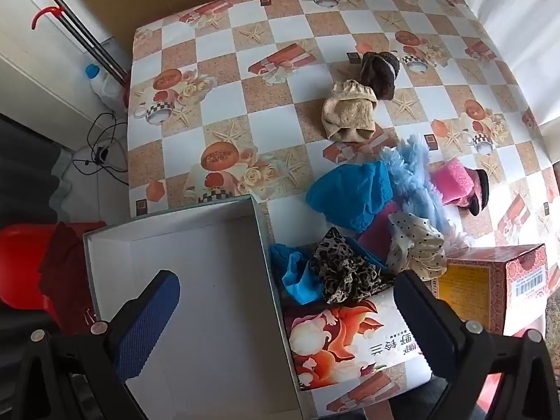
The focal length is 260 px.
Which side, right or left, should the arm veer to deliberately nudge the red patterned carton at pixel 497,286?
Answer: Right.
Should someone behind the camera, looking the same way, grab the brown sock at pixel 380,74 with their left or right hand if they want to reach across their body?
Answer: Left.
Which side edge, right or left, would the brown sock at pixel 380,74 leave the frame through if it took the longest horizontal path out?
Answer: Left.
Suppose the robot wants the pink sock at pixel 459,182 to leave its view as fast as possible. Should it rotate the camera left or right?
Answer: Left.
